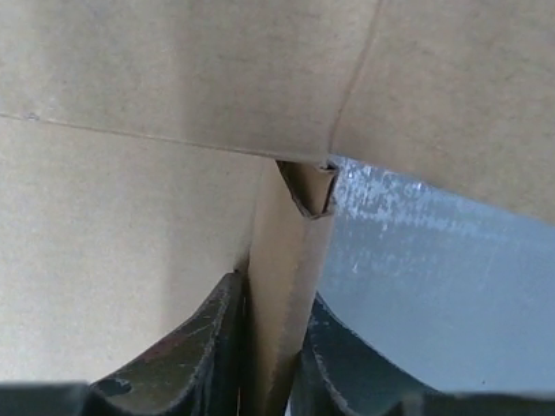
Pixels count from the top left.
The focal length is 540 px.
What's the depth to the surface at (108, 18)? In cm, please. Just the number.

10.9

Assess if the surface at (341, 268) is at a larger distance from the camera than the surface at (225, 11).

Yes.

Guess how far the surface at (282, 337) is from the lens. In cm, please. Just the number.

10.0

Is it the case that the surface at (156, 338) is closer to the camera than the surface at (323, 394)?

No.

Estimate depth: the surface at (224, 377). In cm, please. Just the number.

8.1

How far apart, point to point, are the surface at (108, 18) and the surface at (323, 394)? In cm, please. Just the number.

8.4

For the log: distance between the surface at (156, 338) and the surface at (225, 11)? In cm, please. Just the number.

9.2

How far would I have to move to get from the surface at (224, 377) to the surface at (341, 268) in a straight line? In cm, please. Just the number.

7.9

